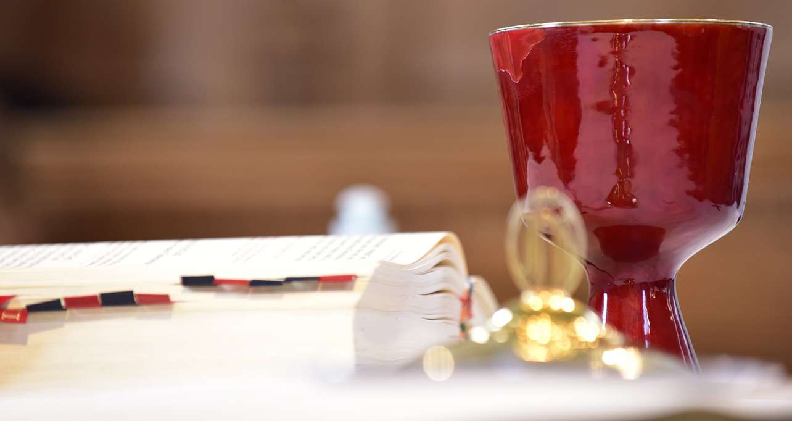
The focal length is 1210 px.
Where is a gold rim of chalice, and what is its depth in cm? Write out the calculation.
Location: (635, 21)
Edge pixels: (490, 33), (770, 26)
Span in the image = √((770 − 490)² + (33 − 26)²) = 280 px
Real span ≈ 11.0 cm
Distance = focal length × real span ÷ span in the image = 1210 × 11.0 ÷ 280 = 47.5 cm
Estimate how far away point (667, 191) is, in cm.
49.4
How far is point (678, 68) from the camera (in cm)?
48.0
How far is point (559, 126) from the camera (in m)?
0.499
